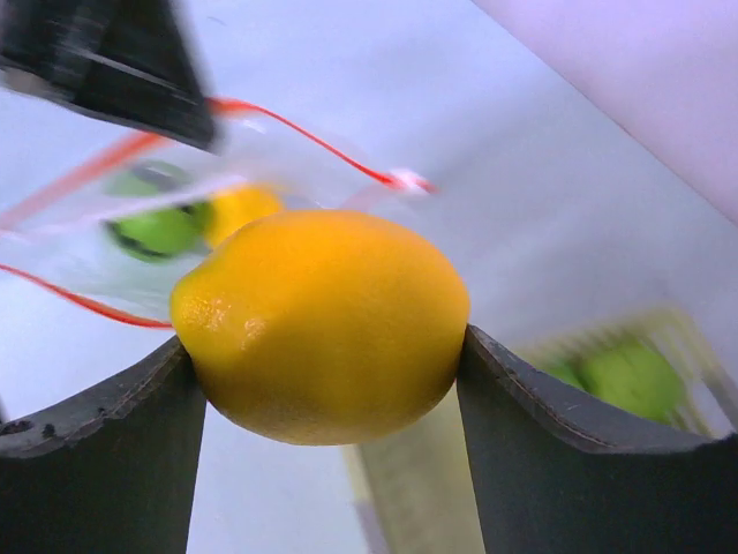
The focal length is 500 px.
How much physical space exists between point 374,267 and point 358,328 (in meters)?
0.014

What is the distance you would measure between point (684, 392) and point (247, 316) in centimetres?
45.2

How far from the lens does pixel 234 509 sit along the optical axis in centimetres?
35.7

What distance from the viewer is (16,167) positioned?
457mm

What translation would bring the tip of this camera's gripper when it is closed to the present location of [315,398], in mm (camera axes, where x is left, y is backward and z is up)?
(2, 40, -9)

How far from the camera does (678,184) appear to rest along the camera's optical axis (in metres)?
0.592

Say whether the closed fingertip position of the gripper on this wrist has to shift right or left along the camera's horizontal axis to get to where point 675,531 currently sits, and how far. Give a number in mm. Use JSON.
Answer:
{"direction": "right", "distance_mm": 46}

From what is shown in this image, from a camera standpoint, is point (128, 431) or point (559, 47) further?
point (559, 47)

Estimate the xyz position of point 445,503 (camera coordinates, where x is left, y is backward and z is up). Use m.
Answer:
(-0.058, -0.381, -0.173)

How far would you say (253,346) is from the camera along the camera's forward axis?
0.105 m

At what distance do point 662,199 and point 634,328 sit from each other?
226 millimetres

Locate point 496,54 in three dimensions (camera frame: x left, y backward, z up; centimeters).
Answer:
(-16.3, -65.0, 28.6)

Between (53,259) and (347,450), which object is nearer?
(347,450)

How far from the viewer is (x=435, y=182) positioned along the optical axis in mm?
532

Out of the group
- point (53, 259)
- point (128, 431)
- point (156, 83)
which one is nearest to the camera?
point (128, 431)

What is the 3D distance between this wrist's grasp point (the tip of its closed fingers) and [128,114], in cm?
14.6

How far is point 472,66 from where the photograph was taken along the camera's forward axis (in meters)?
0.631

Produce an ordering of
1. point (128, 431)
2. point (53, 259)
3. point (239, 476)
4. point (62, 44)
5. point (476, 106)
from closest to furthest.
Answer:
point (128, 431) → point (62, 44) → point (239, 476) → point (53, 259) → point (476, 106)

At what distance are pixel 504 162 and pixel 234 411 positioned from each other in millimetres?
508

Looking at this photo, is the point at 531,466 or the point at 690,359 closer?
the point at 531,466

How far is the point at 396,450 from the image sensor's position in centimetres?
39.3

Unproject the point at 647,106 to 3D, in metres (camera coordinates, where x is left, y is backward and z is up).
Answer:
(-0.316, -0.583, 0.194)

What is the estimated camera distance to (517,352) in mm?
426

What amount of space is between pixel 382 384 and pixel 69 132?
0.516 meters

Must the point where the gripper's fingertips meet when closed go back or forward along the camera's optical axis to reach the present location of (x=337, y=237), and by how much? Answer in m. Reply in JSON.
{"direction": "back", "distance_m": 0.035}

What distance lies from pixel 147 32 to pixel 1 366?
1.049 feet

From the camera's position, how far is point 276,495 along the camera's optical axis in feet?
1.201
